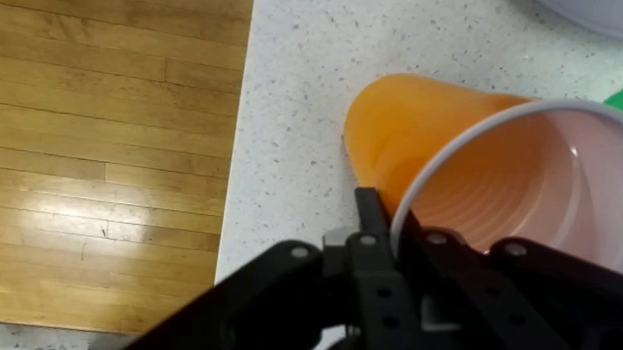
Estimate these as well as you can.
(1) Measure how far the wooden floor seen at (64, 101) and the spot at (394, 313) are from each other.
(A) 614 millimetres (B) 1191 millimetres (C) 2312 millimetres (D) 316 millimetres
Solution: (B) 1191 millimetres
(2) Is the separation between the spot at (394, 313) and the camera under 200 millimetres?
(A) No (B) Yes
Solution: (B) Yes
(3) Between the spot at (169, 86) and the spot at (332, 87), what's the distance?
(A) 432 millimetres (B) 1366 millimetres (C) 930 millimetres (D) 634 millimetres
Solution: (C) 930 millimetres
